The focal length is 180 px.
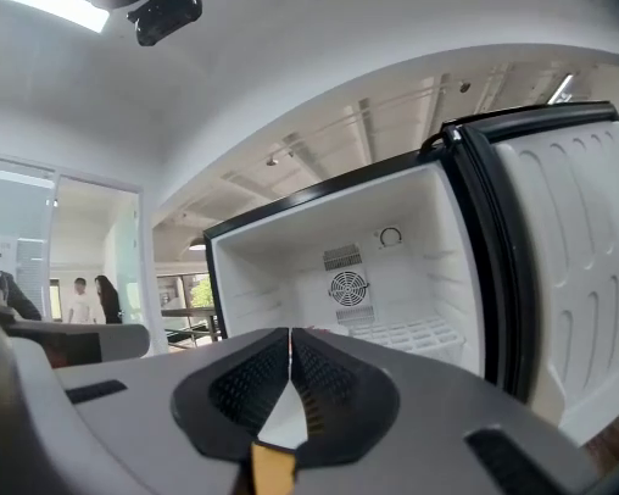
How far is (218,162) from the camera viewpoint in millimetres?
1284

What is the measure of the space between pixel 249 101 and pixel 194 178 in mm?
804

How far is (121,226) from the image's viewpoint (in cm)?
155.2

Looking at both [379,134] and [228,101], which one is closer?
[228,101]

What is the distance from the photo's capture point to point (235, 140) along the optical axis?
1.173m

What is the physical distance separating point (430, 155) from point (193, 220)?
510.0 cm

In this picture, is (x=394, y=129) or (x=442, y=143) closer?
(x=442, y=143)

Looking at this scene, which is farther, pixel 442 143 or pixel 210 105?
pixel 210 105

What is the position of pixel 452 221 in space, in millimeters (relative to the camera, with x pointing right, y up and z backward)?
(167, 28, -187)

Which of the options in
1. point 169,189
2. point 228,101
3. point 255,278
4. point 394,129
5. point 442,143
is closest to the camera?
point 442,143

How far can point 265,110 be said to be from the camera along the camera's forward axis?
1.079 meters

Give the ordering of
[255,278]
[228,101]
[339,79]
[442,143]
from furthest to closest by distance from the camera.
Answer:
[228,101], [339,79], [255,278], [442,143]

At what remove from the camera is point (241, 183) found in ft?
12.045

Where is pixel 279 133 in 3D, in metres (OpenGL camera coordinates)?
(-0.200, 0.808, -1.158)

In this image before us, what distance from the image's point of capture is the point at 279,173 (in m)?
3.902

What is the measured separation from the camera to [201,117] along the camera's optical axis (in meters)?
1.396

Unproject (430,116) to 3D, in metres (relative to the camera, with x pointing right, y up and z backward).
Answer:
(2.367, 2.433, -2.730)

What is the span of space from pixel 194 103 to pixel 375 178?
2.391 m

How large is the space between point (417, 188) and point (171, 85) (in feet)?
9.386

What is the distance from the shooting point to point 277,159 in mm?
2806

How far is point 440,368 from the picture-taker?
56 millimetres

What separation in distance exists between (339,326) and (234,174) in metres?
3.649

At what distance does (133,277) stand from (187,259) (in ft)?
9.933
